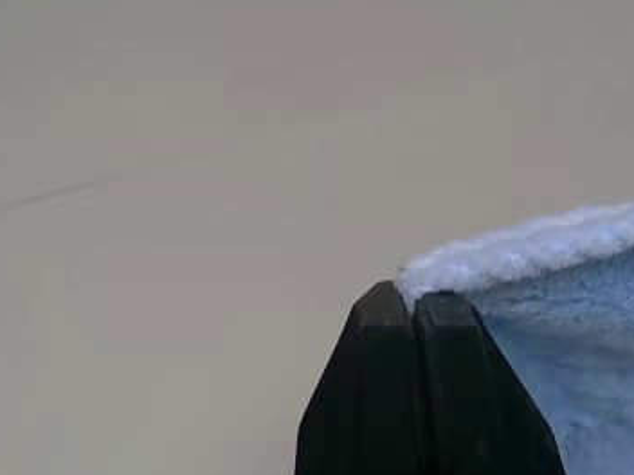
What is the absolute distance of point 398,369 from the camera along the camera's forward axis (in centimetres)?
9.4

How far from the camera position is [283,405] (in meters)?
0.26

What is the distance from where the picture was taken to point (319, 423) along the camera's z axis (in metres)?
0.09

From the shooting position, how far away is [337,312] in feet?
0.92

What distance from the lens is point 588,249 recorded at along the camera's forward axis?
12.4cm

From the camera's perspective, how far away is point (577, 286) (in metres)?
0.13

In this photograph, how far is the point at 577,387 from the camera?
0.15m

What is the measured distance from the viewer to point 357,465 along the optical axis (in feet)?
0.26
